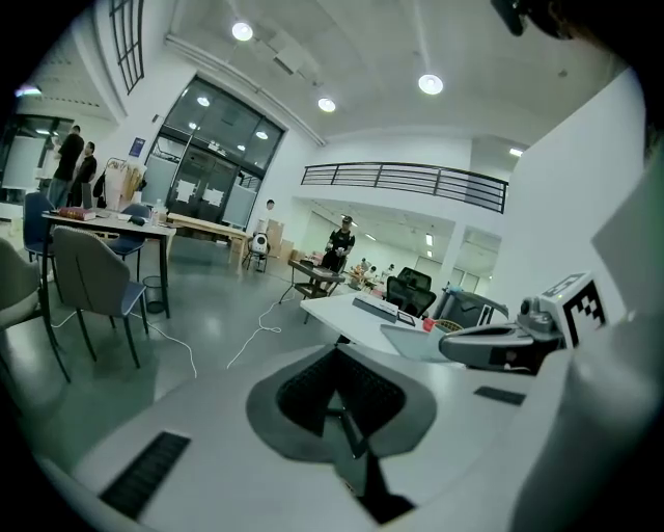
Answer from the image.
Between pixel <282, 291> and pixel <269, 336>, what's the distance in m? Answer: Roughly 1.34 m in a straight line.
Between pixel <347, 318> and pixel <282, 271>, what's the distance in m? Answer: Roughly 3.64 m in a straight line.
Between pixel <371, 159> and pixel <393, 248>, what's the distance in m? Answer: Roughly 3.07 m in a straight line.
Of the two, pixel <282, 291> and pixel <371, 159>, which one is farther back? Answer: Farther: pixel <371, 159>
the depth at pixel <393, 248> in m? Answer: Depth: 5.44 m.
